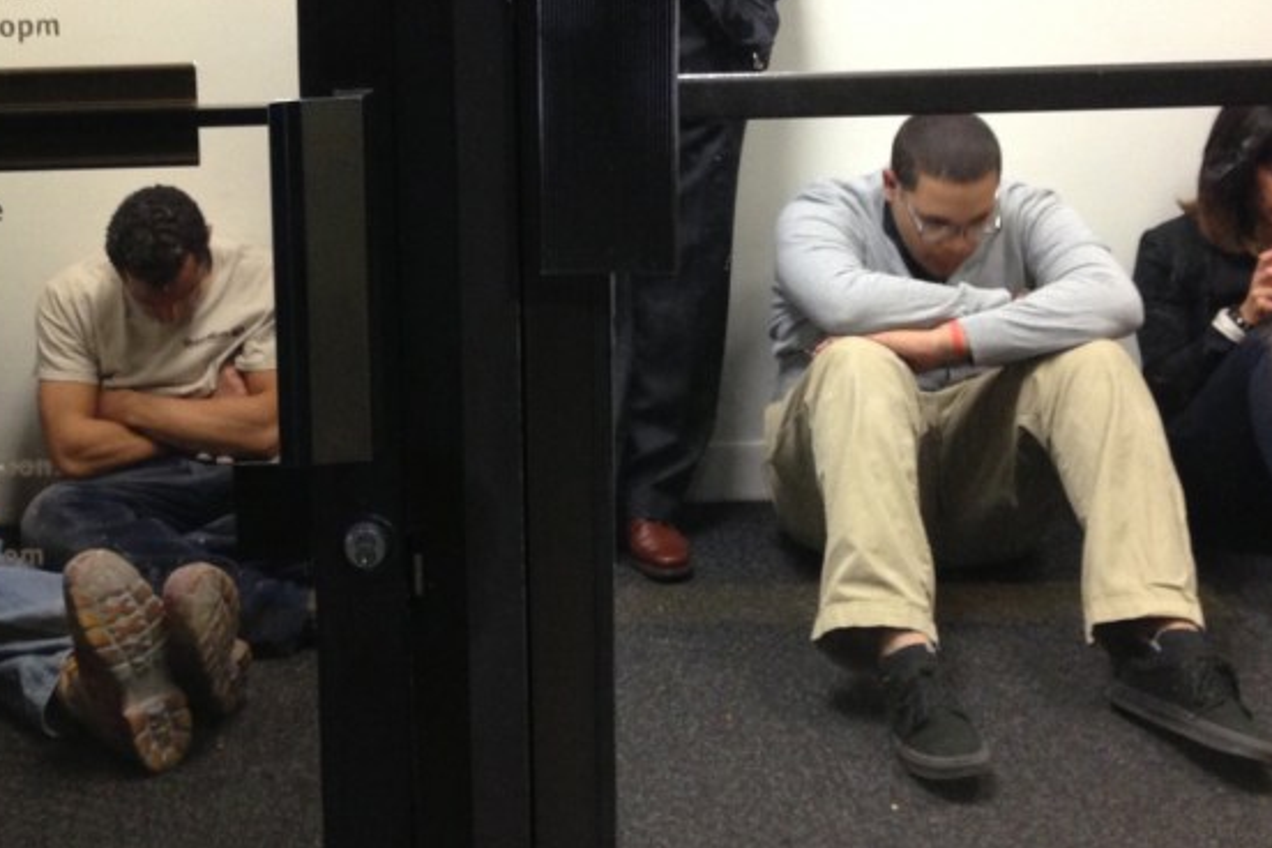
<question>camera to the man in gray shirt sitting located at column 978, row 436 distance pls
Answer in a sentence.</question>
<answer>In camera coordinates, the man in gray shirt sitting located at column 978, row 436 has a depth of 2.96 meters.</answer>
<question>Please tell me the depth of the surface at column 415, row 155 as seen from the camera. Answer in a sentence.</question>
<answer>In this image, the depth of the surface at column 415, row 155 is roughly 2.85 meters.</answer>
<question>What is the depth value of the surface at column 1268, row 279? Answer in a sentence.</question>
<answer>Relative to the camera, the surface at column 1268, row 279 sits at a depth of 2.94 meters.</answer>
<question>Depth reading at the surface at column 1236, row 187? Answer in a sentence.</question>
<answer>The estimated depth of the surface at column 1236, row 187 from the camera is 2.91 meters.</answer>
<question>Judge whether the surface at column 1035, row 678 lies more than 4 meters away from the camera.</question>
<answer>No.</answer>
